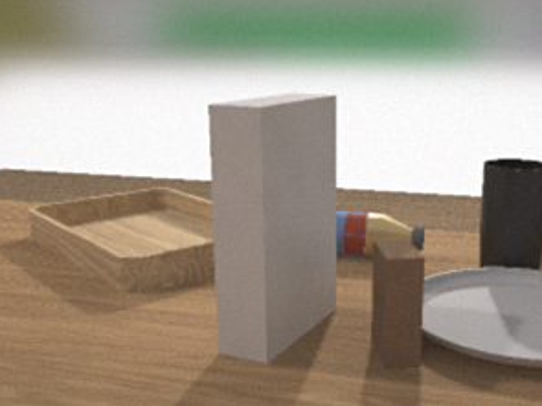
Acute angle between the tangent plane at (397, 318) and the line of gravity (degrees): 0
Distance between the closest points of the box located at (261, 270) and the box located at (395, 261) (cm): 6.3
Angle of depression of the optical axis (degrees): 13
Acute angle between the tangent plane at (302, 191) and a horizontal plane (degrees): 90
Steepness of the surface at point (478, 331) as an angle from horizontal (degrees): 0
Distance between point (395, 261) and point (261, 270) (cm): 10.8
